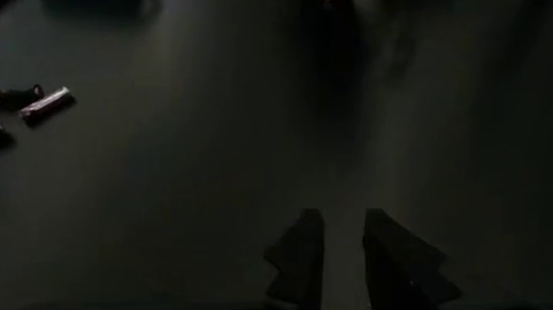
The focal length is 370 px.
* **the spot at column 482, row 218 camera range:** 9 in
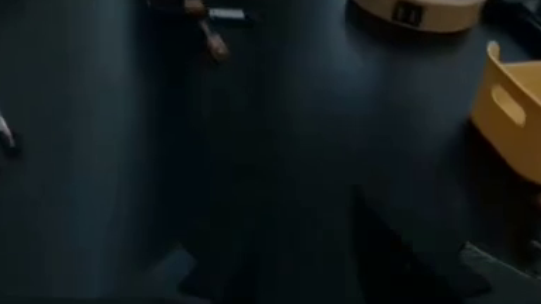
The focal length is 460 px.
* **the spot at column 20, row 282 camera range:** 9 in
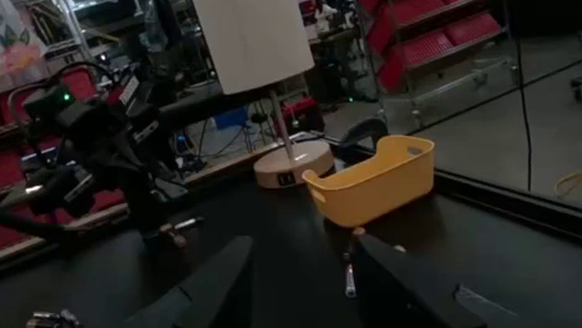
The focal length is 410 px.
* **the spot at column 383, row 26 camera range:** 137 in
